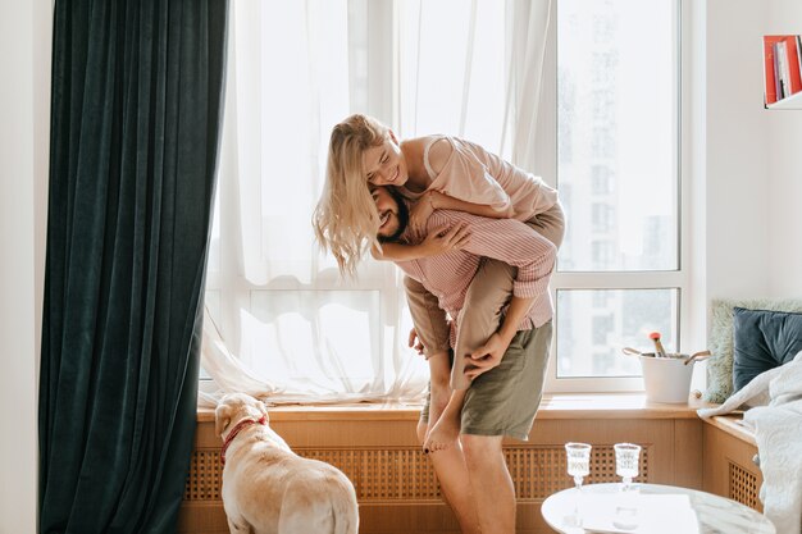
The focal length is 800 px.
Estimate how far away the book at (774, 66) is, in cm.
244.9
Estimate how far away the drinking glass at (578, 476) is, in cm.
197.5
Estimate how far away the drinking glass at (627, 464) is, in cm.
198.2
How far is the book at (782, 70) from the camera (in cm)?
240.6
